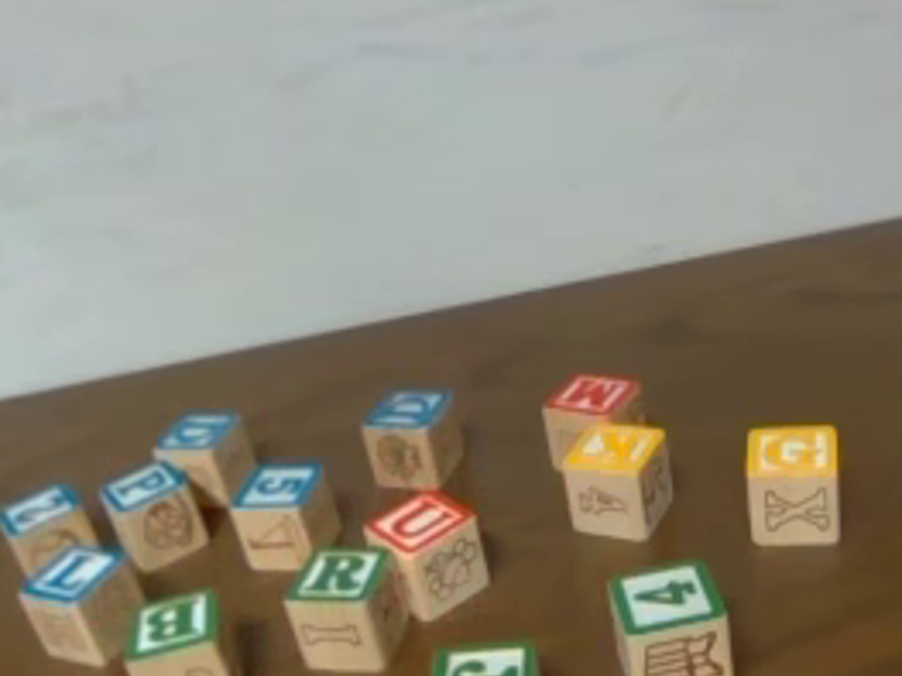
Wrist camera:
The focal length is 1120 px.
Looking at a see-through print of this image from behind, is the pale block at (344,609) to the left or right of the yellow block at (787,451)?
right

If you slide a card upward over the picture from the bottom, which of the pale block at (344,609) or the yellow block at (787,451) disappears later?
the yellow block

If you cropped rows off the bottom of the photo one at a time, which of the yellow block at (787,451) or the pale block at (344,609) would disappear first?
the pale block

